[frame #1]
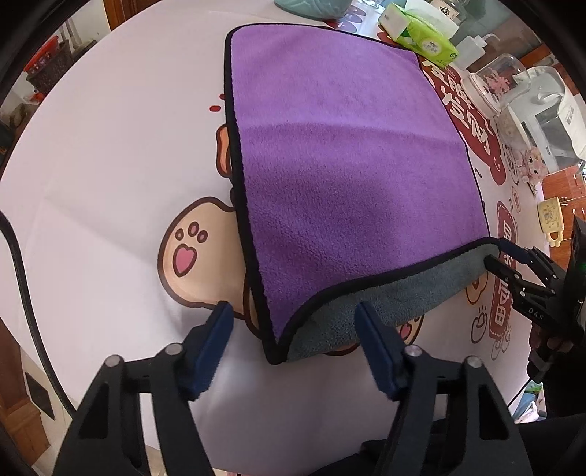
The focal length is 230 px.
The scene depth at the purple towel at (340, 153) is 15.9 cm.
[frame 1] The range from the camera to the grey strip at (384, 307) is 14.5 cm.
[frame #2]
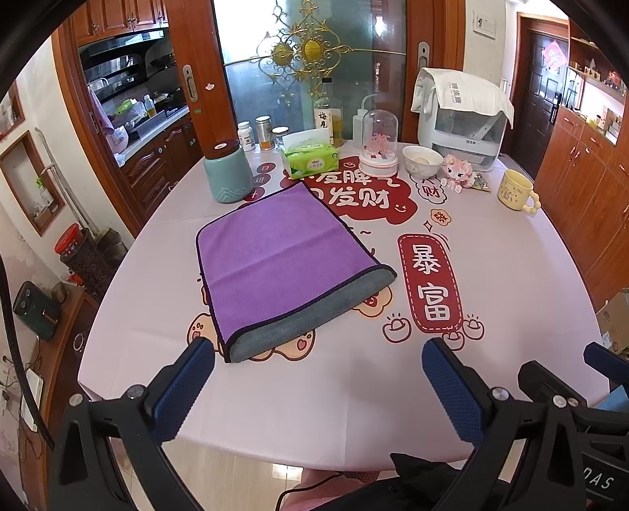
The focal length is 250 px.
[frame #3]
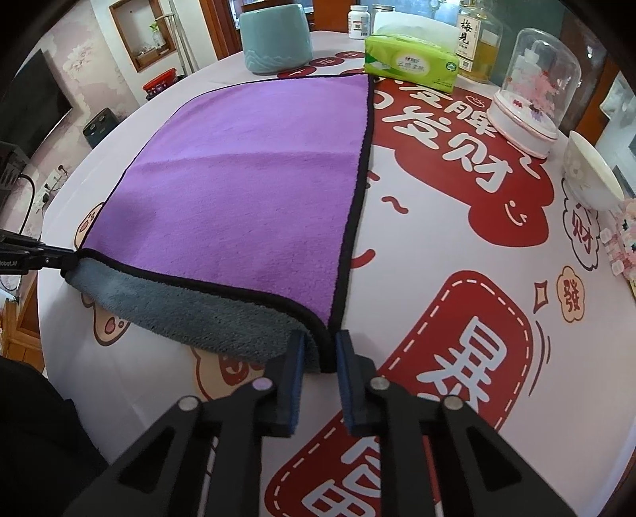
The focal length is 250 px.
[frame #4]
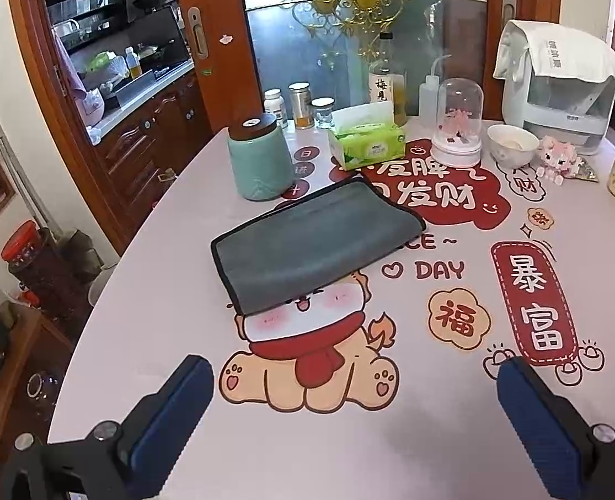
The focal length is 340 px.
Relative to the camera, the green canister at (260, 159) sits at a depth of 56.4 cm.
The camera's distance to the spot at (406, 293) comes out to 42.6 cm.
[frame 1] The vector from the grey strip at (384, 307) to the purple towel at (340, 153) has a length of 11.8 cm.
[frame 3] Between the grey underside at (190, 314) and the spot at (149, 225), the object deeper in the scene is the spot at (149, 225).
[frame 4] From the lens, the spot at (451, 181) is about 58.2 cm away.
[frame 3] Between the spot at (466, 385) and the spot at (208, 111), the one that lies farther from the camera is the spot at (208, 111).
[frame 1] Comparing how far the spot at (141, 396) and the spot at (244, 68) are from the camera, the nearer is the spot at (141, 396).
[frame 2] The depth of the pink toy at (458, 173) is 53.6 cm.
